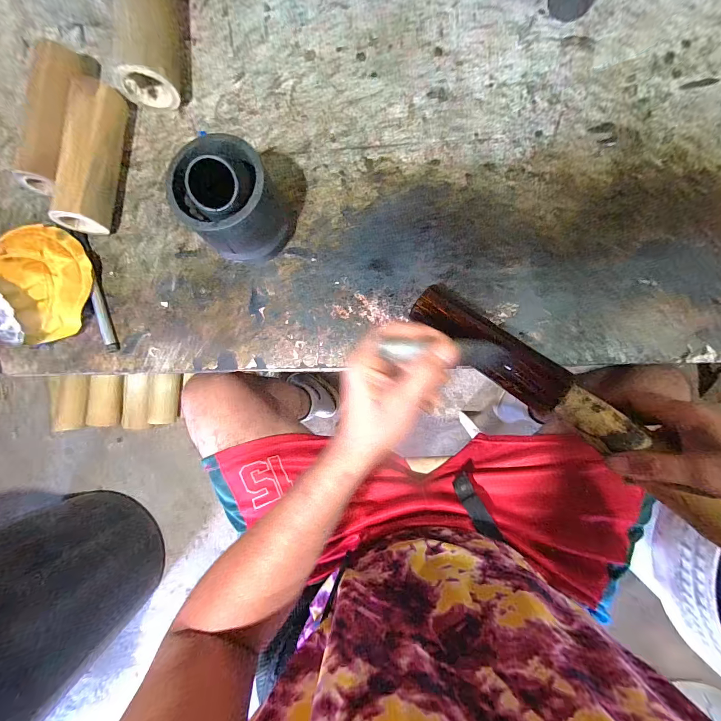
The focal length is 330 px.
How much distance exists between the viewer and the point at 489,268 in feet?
1.36

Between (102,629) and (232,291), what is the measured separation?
910 millimetres

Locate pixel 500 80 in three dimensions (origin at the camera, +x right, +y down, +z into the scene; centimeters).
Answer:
(17.9, -35.8, 42.5)

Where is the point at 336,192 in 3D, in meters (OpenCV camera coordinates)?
(-0.031, -0.219, 0.432)

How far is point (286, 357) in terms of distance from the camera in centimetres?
42.2

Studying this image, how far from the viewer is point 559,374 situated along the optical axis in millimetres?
325

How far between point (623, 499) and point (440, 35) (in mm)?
629

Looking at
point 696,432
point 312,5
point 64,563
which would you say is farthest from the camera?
point 64,563

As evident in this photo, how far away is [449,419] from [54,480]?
118.4cm

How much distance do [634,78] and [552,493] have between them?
52.4 centimetres

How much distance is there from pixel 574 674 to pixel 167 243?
57.7 centimetres

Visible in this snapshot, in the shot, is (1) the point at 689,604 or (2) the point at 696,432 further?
(1) the point at 689,604

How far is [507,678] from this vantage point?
218mm

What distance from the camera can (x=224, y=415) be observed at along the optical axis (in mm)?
448

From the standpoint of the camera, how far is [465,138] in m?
0.42

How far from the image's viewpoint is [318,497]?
284 millimetres

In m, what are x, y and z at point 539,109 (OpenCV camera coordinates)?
(0.225, -0.316, 0.418)

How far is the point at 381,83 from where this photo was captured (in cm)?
43.6

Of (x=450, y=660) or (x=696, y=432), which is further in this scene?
(x=696, y=432)

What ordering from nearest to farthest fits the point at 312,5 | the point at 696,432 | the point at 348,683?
the point at 348,683 → the point at 696,432 → the point at 312,5

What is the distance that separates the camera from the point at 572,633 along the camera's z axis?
257 mm

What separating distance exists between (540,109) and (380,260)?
0.28 m

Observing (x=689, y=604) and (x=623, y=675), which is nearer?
(x=623, y=675)
